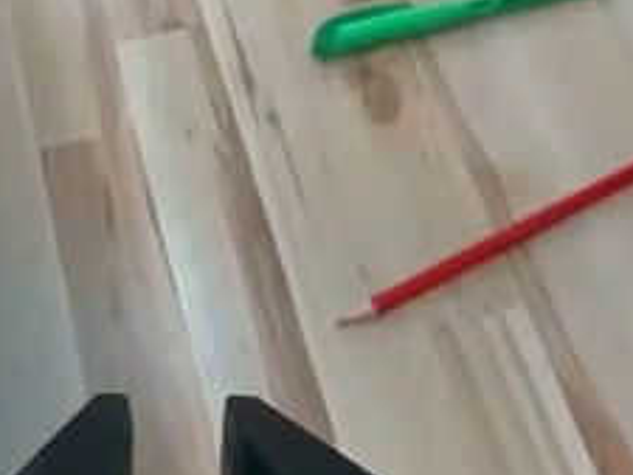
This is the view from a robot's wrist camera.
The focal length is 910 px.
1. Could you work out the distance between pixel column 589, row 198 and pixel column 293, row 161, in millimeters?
Best guess: 122 millimeters.
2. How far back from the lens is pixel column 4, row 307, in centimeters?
Estimated at 35.8 centimeters.
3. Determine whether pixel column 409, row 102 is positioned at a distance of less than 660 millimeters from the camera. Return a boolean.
true
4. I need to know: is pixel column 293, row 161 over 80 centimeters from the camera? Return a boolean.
false
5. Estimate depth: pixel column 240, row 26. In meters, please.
Close to 0.437 meters.
